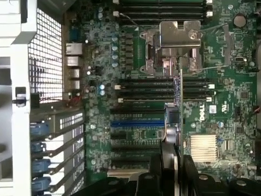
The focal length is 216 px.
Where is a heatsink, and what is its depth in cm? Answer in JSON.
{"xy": [205, 149], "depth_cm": 34.9}
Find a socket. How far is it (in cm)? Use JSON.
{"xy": [193, 61], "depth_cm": 34.5}
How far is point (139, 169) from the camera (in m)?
0.350
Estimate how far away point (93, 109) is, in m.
0.351
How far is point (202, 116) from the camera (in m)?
0.352
